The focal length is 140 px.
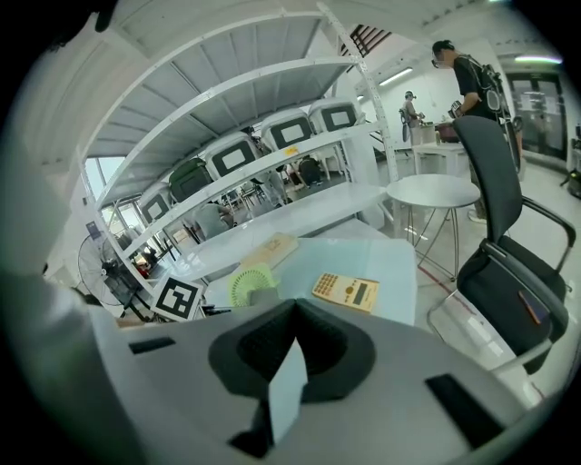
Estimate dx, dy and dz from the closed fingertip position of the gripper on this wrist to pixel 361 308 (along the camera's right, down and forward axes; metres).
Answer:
(0.141, 0.105, 0.133)

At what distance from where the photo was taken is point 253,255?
21.18 inches

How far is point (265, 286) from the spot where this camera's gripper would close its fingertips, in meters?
0.24

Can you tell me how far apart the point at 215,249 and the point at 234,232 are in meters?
0.24

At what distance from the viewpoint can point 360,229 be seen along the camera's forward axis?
1.27 m

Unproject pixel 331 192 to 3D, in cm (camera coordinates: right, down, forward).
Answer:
(31.4, -32.8, 114.3)

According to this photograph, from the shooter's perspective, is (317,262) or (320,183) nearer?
(317,262)

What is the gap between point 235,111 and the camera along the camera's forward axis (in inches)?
27.54

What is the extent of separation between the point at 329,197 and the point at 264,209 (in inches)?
100.14

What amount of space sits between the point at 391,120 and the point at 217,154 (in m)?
4.65

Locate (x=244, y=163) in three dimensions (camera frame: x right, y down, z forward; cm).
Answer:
(-30.7, -40.8, 74.6)

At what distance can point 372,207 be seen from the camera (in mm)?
1345

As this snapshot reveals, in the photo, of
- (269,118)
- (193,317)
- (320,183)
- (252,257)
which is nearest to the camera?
(193,317)

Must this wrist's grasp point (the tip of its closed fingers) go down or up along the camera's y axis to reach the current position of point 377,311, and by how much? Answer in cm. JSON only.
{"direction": "down", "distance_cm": 10.7}

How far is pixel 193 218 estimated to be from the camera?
6.026ft

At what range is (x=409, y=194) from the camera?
1.759 feet

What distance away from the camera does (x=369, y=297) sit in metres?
0.25

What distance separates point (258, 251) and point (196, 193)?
1.387 feet

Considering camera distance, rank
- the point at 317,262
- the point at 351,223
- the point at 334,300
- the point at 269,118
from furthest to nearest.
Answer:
the point at 351,223, the point at 269,118, the point at 317,262, the point at 334,300

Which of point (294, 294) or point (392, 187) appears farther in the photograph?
point (392, 187)

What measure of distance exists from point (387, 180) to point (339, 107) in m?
2.49

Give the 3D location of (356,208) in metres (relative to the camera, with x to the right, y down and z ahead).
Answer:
(0.366, -0.135, 0.779)

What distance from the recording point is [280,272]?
0.46 m

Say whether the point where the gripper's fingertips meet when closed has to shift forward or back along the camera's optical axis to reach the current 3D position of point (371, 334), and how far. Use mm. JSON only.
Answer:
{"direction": "back", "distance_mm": 56}

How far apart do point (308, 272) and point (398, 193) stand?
0.60 m

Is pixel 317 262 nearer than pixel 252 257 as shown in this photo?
Yes

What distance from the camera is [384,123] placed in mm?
588
